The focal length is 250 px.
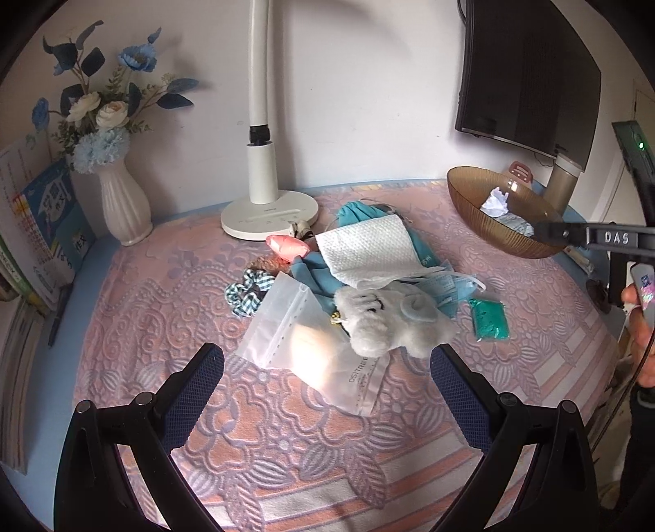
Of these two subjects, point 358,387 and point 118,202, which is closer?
point 358,387

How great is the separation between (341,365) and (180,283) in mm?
220

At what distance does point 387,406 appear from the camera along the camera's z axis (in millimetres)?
188

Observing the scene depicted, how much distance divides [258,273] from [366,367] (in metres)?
0.140

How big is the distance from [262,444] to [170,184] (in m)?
0.447

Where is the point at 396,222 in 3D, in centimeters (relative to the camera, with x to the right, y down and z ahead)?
(7.6, -5.5, 25.5)

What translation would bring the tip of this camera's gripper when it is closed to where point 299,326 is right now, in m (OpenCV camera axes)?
(-0.021, 0.008, 0.071)

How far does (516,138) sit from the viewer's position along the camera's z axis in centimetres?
40.3

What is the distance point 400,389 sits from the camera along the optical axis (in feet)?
0.654

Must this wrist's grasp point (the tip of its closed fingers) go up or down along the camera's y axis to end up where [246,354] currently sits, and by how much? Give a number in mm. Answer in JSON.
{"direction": "down", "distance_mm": 36}

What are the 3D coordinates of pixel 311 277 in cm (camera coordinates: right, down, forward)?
(-1.2, 0.4, 23.6)

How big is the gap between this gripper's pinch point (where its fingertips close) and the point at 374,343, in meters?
0.035

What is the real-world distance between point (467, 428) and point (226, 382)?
197 millimetres

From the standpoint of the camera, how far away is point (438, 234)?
365 mm

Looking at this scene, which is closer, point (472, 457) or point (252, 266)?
point (472, 457)

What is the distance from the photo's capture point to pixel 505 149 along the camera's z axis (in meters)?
0.550

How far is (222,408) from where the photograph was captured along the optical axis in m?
0.181

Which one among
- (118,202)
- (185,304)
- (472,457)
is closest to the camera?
(472,457)

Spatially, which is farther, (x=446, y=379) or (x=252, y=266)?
(x=252, y=266)

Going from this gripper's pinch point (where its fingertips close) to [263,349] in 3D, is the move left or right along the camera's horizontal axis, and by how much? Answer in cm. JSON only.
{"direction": "left", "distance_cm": 5.2}

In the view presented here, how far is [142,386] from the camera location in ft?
0.589

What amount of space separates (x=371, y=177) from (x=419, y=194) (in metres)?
0.116

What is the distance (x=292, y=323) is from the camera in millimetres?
205

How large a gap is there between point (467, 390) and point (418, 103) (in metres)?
0.550

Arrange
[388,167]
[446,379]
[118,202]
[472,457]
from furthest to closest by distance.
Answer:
1. [388,167]
2. [118,202]
3. [472,457]
4. [446,379]

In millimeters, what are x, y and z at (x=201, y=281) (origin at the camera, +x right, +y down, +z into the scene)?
(-150, 10, 282)

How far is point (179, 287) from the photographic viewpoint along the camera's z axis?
27.3 centimetres
